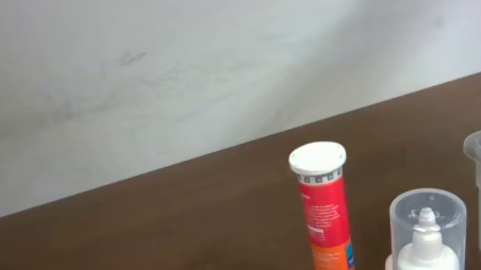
The estimated depth of the white cap near <317, 157> from the camera is 241mm.
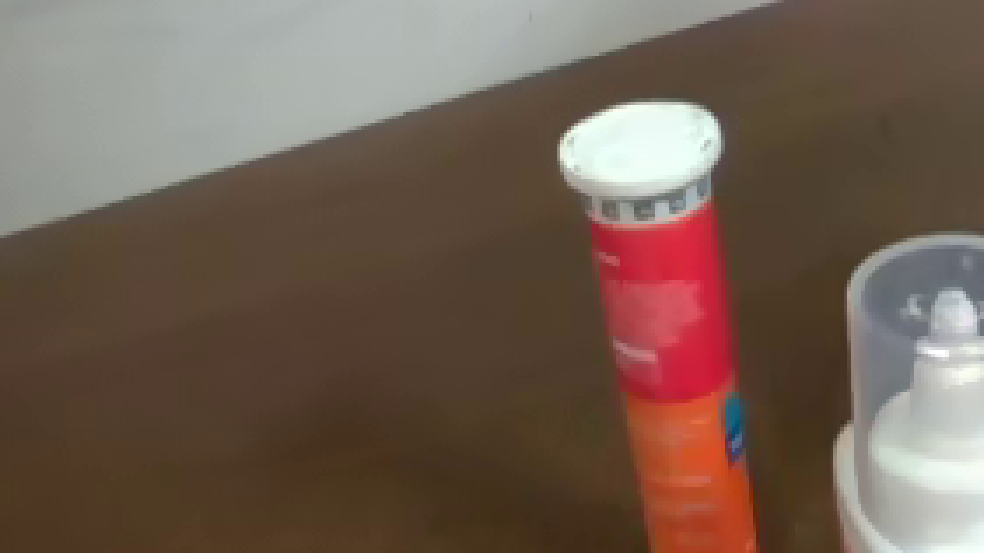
The estimated depth of the white cap near <639, 148> from the camera is 241mm.
